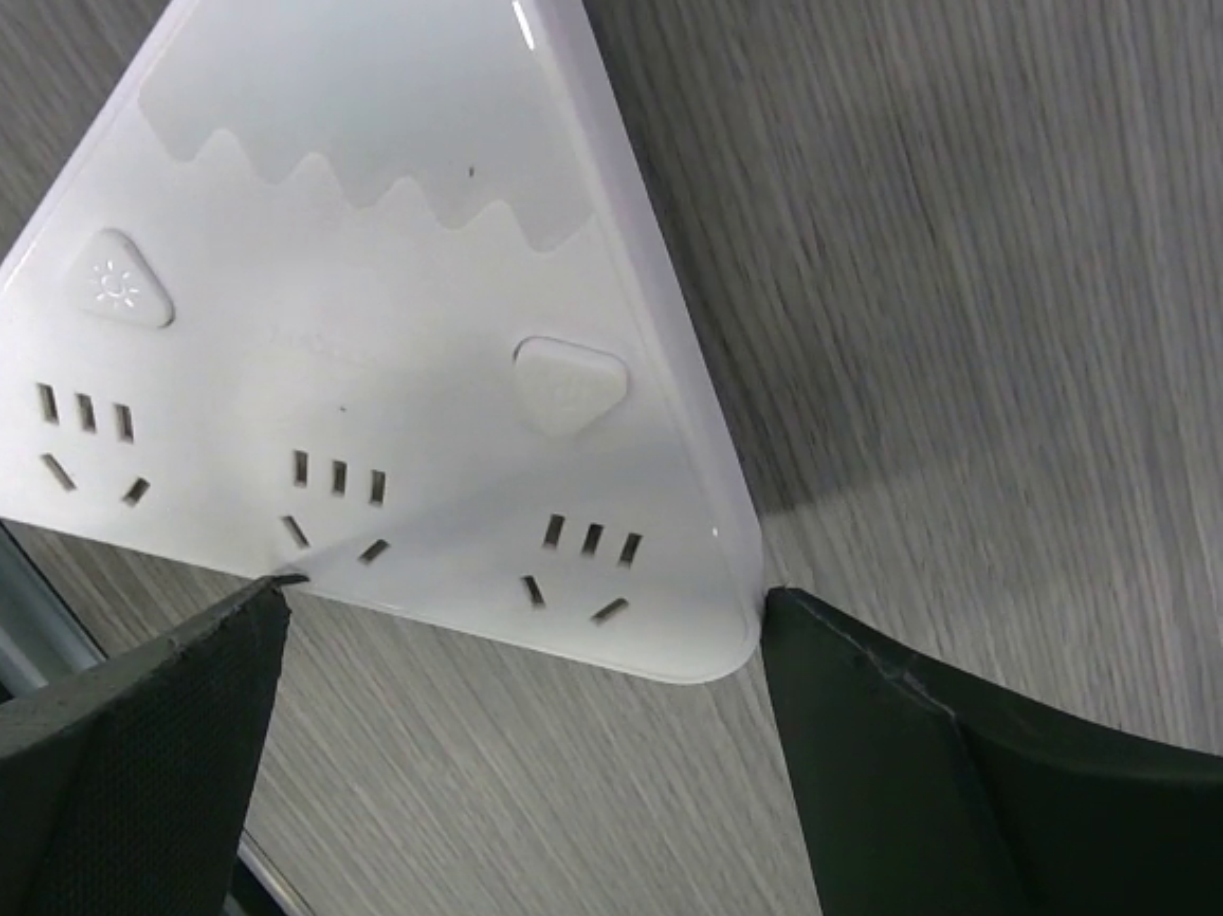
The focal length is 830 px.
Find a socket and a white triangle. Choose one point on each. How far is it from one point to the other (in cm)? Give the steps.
Socket: at (373, 350), depth ≈ 12.5 cm
White triangle: at (111, 282), depth ≈ 12.3 cm
Gap in the image plane ≈ 4.0 cm
Depth gap = 12.5 - 12.3 = 0.2 cm
Total distance = sqrt(gap in the image plane^2 + depth gap^2) = sqrt(4.0^2 + 0.2^2) = 4.0 cm
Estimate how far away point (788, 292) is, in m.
0.148
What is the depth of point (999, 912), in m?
0.077
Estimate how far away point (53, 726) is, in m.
0.086
